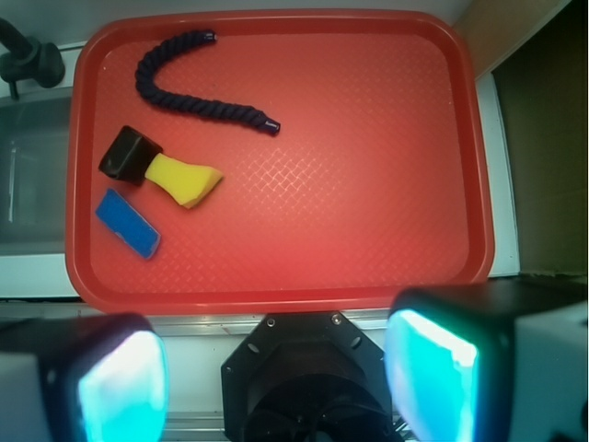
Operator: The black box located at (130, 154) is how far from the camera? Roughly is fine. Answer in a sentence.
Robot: It's 10 in away.
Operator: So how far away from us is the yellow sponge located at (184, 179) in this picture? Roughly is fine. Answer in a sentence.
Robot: It's 11 in away.
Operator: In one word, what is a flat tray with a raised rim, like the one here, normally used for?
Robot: Carrying
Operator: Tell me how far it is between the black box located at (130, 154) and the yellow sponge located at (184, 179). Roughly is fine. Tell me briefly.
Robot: 2 in or so.
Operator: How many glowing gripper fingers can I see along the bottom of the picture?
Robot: There are two glowing gripper fingers.
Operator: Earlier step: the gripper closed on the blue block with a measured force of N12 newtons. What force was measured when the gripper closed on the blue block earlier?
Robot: N12 newtons
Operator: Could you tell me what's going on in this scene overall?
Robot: A large red tray is seen from above, with a dark twisted rope, a black block, a yellow piece and a blue block lying towards its left side. Much of the right side of the tray is empty. Parts of a gripper show along the bottom edge, and a sink with a dark tap is at the left.
